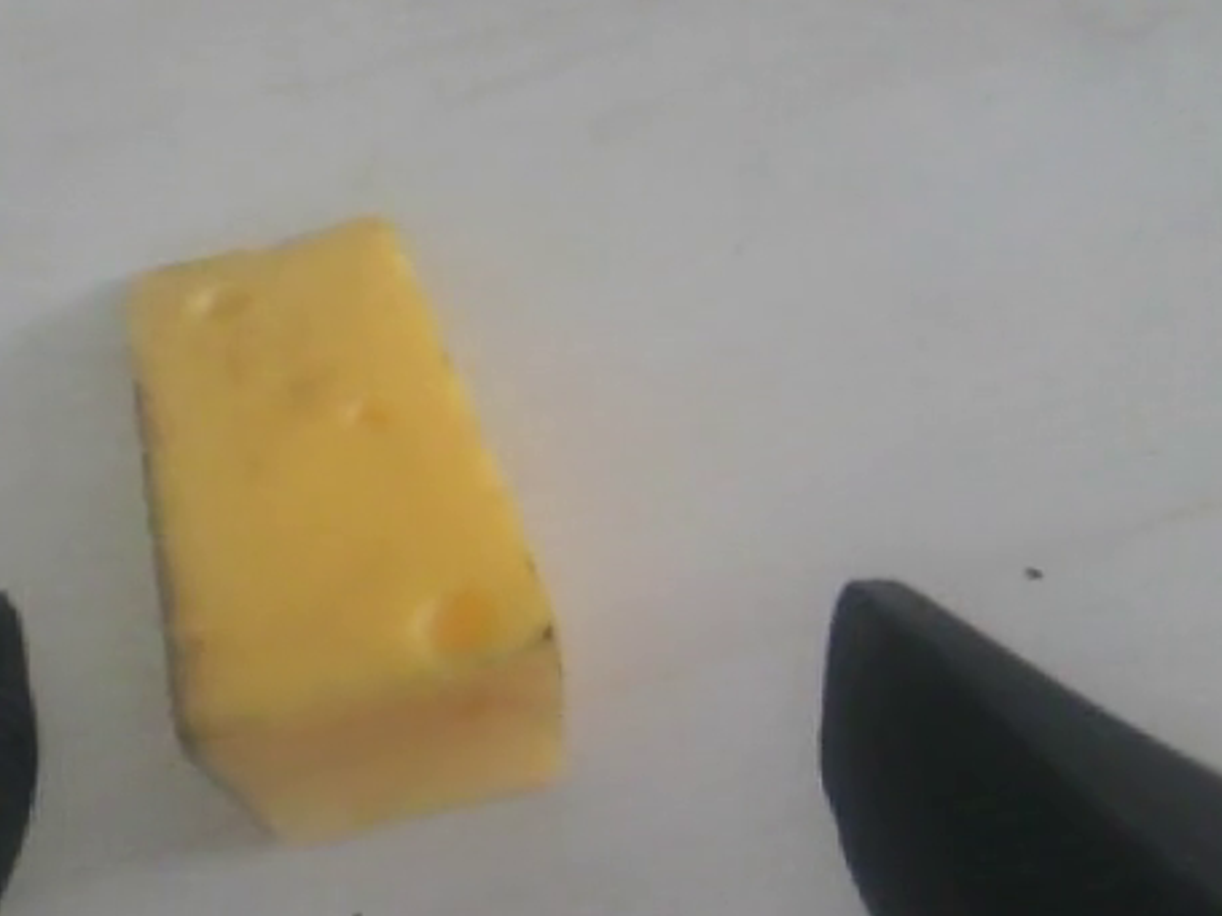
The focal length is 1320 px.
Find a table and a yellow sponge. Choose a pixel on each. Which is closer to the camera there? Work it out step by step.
Table: at (841, 146), depth ≈ 16.7 cm
Yellow sponge: at (345, 533), depth ≈ 12.1 cm
Depths: 12.1 < 16.7
Closer to the camera: yellow sponge
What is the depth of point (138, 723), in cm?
15.6
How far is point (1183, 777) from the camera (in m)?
0.089
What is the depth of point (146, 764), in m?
0.155
